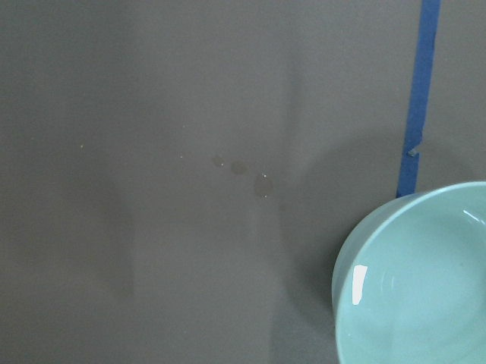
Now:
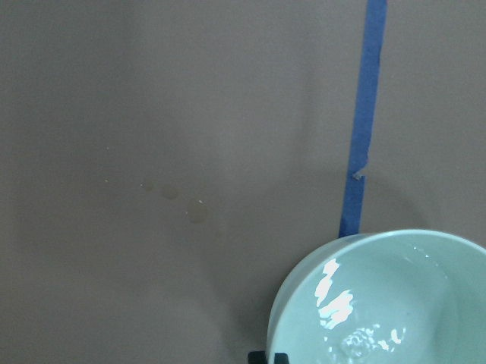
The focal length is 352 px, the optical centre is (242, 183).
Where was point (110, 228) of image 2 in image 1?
[187, 201]
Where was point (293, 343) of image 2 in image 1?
[353, 296]
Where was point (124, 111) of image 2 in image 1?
[197, 95]
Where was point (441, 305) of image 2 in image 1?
out of view
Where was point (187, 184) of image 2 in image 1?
[254, 159]
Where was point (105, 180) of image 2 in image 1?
[182, 158]
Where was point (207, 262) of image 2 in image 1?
[273, 228]
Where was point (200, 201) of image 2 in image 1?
[266, 173]
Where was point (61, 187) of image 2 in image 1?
[144, 166]
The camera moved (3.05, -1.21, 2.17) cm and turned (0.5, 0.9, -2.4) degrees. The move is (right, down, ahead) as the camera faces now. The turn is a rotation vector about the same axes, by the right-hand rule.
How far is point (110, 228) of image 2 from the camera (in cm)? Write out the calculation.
Same point in image 1: (187, 201)
Lens distortion: small
Corrected for the turn = (187, 201) rotated by (-0.5, -0.9, 2.4) degrees = (181, 202)
Disparity in x = 181 − 110 = 71 px
Pixels from centre = 181 − 242 = -61 px
Depth = (focal length × move right − pixels from centre × move ahead) ÷ disparity = (352 × 3.05 − (-61) × 2.17) ÷ 71 = (1073.6 − (-132.37)) ÷ 71 = 1205.97 ÷ 71 = 17.0 cm
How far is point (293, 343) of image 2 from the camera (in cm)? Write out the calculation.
Same point in image 1: (353, 296)
Lens distortion: small
Corrected for the turn = (353, 296) rotated by (-0.5, -0.9, 2.4) degrees = (342, 303)
Disparity in x = 342 − 293 = 49 px
Pixels from centre = 342 − 242 = 100 px
Depth = (focal length × move right − pixels from centre × move ahead) ÷ disparity = (352 × 3.05 − 100 × 2.17) ÷ 49 = (1073.6 − 217) ÷ 49 = 856.6 ÷ 49 = 17.5 cm
